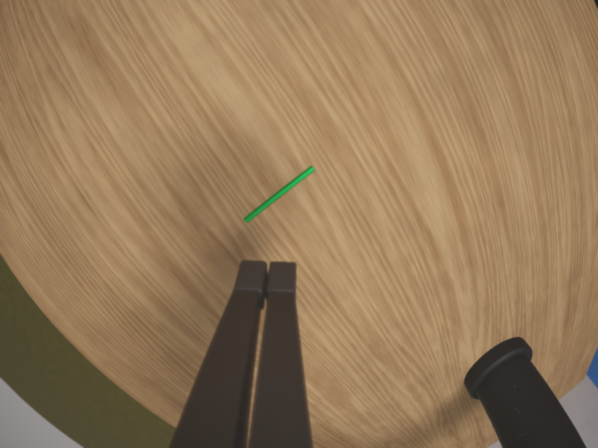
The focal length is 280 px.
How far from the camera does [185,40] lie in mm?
127

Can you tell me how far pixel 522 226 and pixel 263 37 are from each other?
23.0cm

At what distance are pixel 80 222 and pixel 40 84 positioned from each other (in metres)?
0.11

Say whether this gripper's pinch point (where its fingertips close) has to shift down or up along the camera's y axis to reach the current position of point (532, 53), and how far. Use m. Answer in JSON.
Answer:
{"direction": "up", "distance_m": 0.140}

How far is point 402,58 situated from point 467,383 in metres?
0.32

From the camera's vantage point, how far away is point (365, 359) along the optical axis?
22.1cm

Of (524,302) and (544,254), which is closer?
(544,254)

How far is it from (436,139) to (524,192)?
9.3 centimetres

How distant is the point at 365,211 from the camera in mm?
169

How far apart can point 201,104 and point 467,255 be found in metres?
0.21

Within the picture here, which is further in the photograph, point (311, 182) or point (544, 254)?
point (544, 254)

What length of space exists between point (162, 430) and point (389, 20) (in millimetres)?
2649

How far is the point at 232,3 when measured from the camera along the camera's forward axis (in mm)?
121

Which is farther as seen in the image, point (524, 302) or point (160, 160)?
point (524, 302)

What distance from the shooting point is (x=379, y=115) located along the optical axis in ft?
0.48

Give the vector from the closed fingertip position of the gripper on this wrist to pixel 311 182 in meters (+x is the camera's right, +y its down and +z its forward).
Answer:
(0.018, -0.041, 0.060)

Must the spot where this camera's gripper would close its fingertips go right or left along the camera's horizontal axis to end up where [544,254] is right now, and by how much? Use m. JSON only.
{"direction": "right", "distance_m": 0.237}

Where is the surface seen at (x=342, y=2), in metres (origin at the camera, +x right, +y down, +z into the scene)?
(0.024, -0.124, 0.122)

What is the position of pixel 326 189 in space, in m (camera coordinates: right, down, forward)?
(0.016, -0.020, 0.164)

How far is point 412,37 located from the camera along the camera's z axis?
12.9cm

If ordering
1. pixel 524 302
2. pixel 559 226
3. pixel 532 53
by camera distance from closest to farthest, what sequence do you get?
1. pixel 532 53
2. pixel 559 226
3. pixel 524 302

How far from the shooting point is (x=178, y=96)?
0.459 feet

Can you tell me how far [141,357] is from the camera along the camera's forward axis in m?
0.22

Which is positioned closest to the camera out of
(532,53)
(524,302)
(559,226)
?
(532,53)

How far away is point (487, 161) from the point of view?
158 mm

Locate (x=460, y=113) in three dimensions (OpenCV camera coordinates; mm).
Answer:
(101, -69, 146)

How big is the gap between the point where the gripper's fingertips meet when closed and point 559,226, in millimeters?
260
